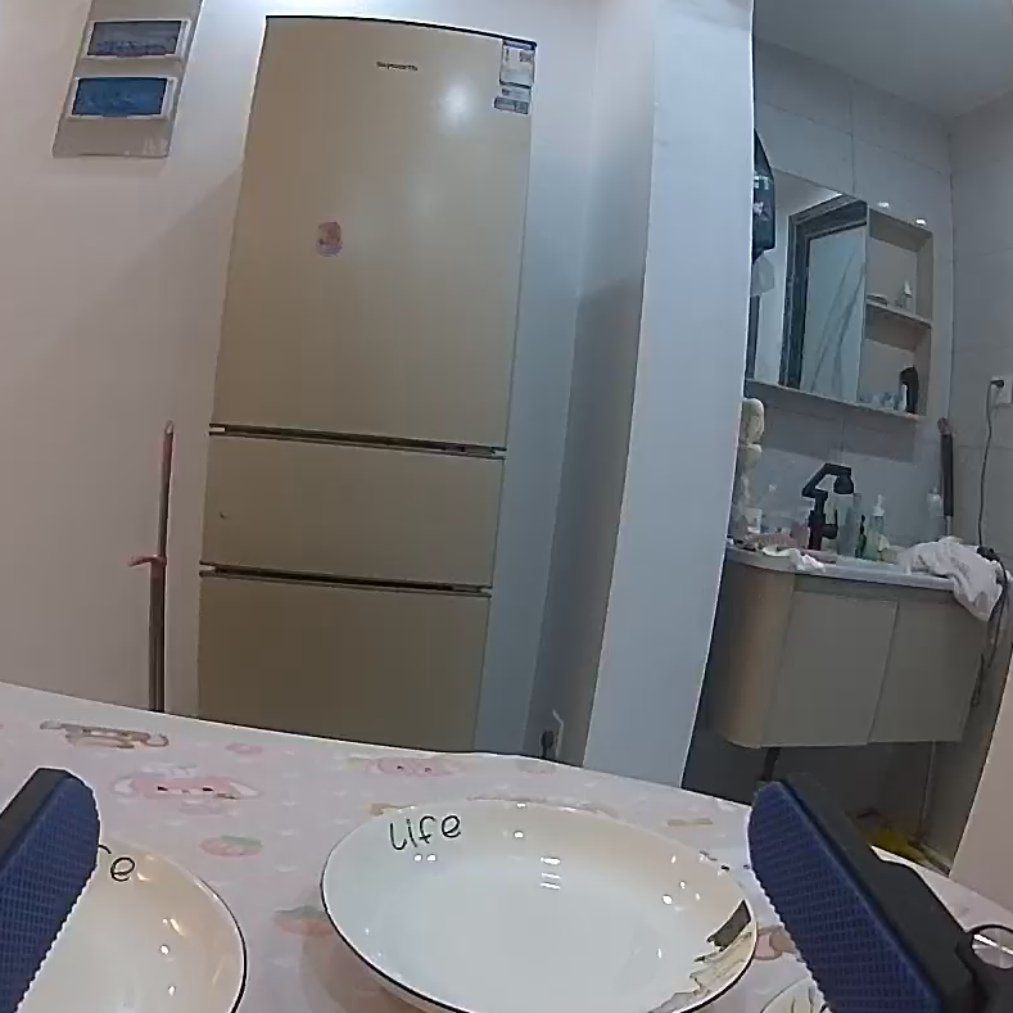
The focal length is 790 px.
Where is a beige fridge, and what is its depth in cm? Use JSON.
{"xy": [378, 235], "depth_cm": 132.1}
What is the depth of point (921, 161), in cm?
191.9
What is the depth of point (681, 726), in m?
1.57
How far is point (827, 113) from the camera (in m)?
1.88
